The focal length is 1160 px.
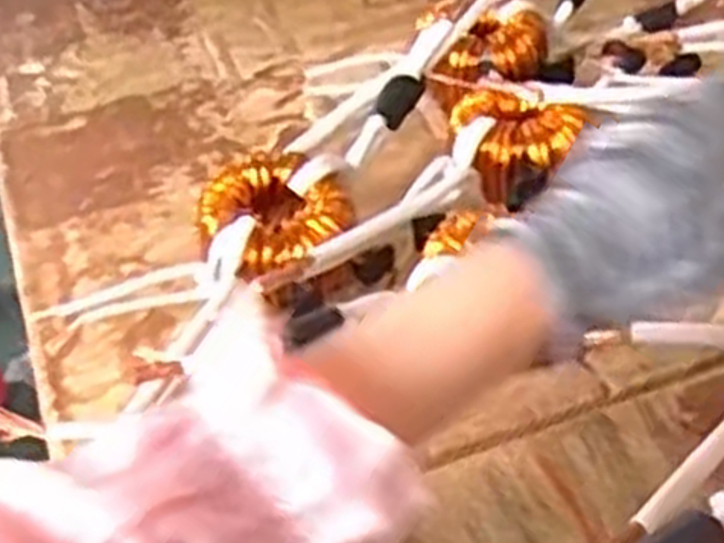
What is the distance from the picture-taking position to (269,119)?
73.1cm

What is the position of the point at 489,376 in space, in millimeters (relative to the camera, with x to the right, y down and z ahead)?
(40, 33, 358)

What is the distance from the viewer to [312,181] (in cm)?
59.2

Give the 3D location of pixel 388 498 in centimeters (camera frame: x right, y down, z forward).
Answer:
(0.8, 6.4, 32.8)

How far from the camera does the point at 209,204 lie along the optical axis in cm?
58.5

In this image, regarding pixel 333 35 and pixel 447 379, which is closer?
pixel 447 379

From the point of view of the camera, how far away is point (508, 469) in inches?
19.91

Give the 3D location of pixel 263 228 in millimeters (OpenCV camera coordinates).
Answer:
(-47, -20, 571)

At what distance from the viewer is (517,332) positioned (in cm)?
35.2

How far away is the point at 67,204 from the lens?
2.232 ft

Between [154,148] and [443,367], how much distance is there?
407 millimetres

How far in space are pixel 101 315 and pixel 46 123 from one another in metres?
0.209

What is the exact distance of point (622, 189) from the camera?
35.6 cm

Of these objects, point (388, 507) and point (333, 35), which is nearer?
point (388, 507)

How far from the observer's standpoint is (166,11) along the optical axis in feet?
2.754

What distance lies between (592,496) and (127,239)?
11.85 inches

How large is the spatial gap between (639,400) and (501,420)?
0.211ft

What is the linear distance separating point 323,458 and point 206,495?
33mm

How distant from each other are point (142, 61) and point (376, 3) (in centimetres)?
16.5

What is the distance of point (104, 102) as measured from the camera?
0.761 meters
